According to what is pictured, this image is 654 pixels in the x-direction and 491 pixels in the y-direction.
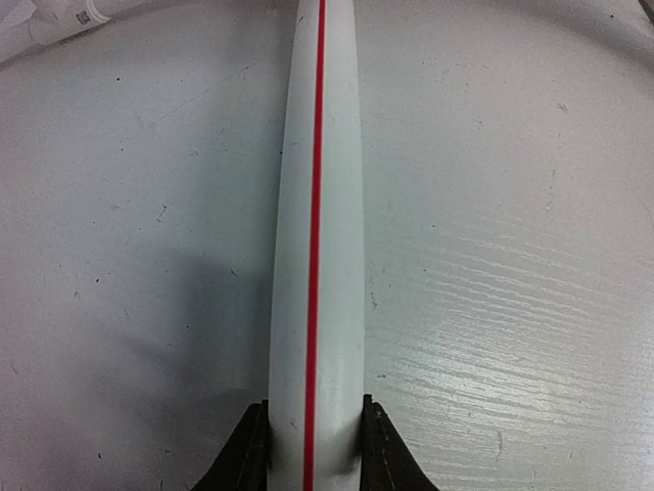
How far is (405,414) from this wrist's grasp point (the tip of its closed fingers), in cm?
2.8

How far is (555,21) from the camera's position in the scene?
6.25 inches

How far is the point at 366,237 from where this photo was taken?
0.393 ft

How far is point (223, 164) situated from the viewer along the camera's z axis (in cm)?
13.5

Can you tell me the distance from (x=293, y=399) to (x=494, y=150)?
119 mm

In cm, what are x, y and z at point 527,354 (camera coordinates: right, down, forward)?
(7.3, 4.0, 10.1)

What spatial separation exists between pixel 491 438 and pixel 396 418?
0.112 ft

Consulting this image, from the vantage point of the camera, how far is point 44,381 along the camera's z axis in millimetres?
109

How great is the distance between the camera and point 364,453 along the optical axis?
7.2 cm

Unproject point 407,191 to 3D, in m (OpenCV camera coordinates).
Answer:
(0.033, -0.017, 0.125)

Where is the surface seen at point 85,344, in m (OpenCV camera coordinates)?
(-0.093, 0.042, 0.114)

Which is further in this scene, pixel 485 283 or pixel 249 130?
pixel 249 130

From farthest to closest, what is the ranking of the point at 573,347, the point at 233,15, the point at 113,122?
the point at 233,15 → the point at 113,122 → the point at 573,347

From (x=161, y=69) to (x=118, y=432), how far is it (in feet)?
0.573

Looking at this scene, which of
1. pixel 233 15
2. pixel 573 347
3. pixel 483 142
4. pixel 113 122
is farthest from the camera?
pixel 233 15

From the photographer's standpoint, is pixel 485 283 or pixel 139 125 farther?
pixel 139 125

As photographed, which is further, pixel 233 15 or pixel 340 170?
pixel 233 15

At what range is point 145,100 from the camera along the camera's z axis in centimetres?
15.3

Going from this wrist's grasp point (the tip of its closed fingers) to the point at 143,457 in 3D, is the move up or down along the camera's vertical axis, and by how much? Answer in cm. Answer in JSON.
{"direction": "down", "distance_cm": 2.7}

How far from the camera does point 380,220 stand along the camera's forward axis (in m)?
0.122

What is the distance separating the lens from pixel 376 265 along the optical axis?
0.116 meters

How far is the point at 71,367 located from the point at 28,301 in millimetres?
43

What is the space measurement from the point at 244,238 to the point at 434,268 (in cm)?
6.8

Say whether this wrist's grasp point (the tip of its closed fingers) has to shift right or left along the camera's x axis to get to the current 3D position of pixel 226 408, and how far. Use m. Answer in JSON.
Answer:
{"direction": "left", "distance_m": 0.031}

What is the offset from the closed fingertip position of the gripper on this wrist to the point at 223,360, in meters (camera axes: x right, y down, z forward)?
(-0.032, -0.011, 0.016)

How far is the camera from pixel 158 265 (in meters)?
0.122

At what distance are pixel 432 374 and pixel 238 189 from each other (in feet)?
0.316
